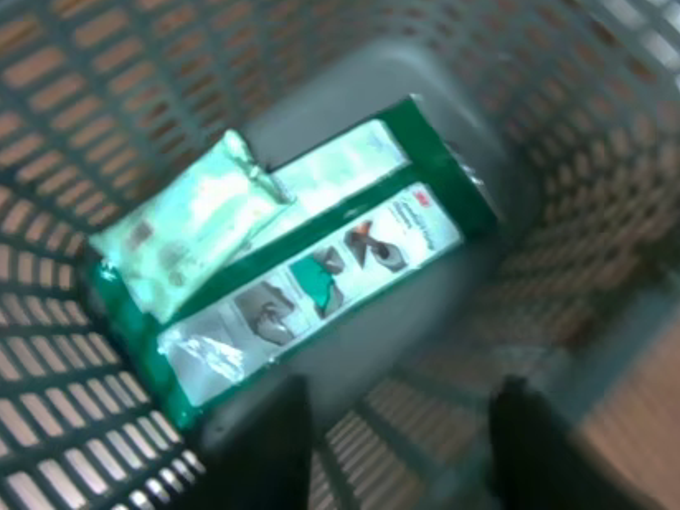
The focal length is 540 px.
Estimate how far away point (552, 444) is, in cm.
6.7
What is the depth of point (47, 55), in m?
0.258
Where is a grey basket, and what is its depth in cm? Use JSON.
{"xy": [608, 47], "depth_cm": 35.3}
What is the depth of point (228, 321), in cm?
40.2
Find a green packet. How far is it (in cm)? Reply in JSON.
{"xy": [273, 297], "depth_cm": 41.0}
